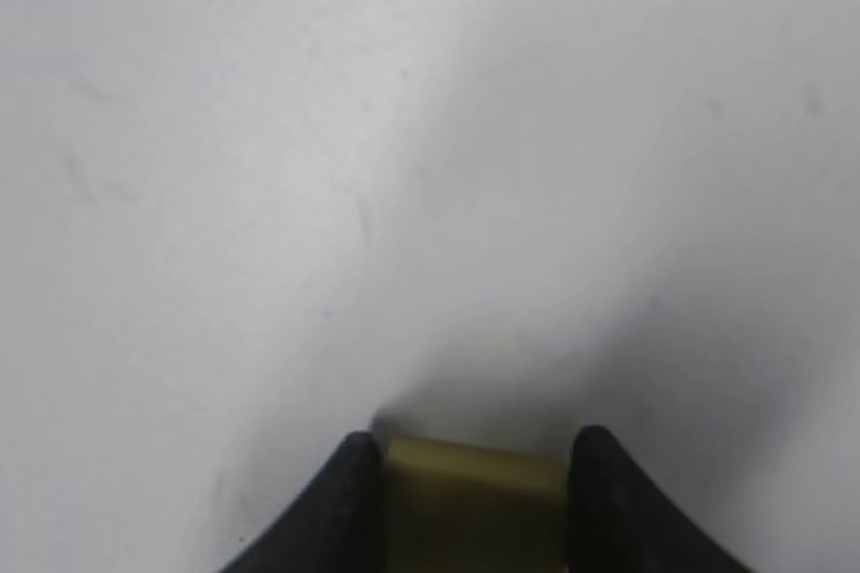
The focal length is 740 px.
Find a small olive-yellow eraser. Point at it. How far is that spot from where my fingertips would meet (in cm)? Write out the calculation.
Where the fingertips would meet: pixel (479, 491), depth ≈ 12.1 cm
Small olive-yellow eraser: pixel (476, 522), depth ≈ 10.6 cm
Ahead = object depth - fingertip depth = 10.6 - 12.1 = -1.5 cm
Right of the fingertips ≈ 0.0 cm
Down from the fingertips ≈ 0.1 cm
Distance = √(ahead² + right² + down²) = √((-1.5)² + 0.0² + 0.1²) = 1.5 cm
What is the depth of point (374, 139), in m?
0.098
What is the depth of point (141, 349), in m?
0.106
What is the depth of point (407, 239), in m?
0.101
